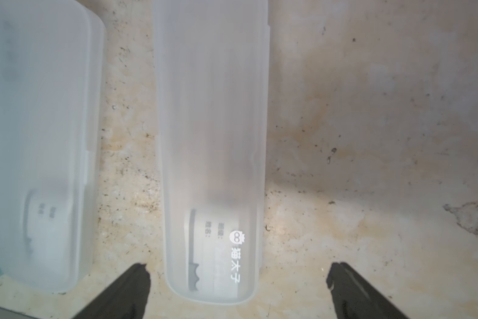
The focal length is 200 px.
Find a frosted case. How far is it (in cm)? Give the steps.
Location: (210, 8)
Edge pixels: (158, 136), (265, 133)
Span in pixels = √((265 - 158)² + (136 - 133)²) = 107 px
True span ≈ 8.1 cm
Depth = focal length · true span / span in pixels = 200 · 8.1 / 107 = 15.1 cm
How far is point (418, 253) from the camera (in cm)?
14.8
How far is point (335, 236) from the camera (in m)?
0.152
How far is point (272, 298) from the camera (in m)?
0.165
